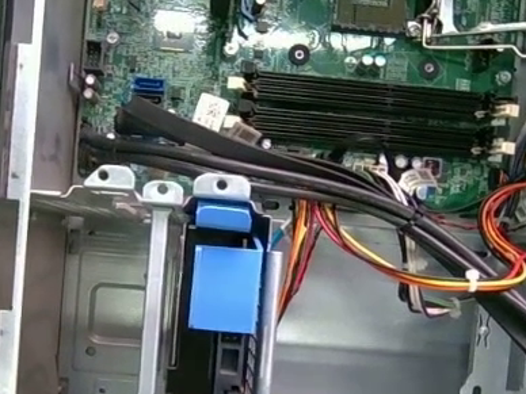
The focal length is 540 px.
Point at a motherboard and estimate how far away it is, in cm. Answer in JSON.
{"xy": [277, 39], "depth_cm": 30.0}
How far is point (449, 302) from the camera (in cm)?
28.7
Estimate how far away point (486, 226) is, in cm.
26.9
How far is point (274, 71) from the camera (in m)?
0.30
